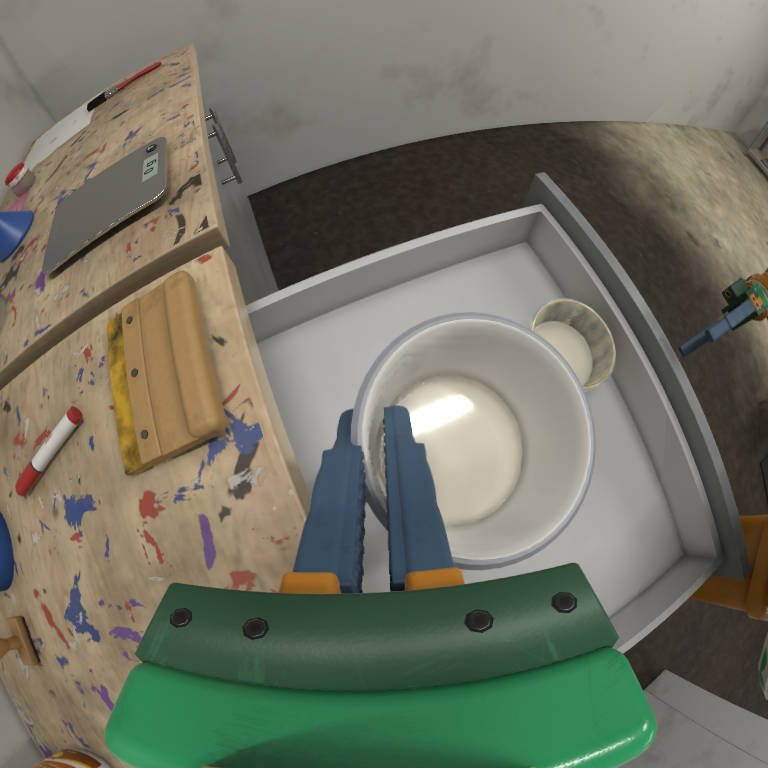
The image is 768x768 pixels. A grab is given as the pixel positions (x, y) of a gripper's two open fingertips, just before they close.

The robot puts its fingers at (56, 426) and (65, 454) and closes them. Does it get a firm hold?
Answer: Yes

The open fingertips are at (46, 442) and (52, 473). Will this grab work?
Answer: Yes

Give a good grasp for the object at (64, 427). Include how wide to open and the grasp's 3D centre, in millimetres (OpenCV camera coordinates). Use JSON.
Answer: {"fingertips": [[41, 434], [56, 481]], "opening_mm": 60, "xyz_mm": [-349, 76, 254]}

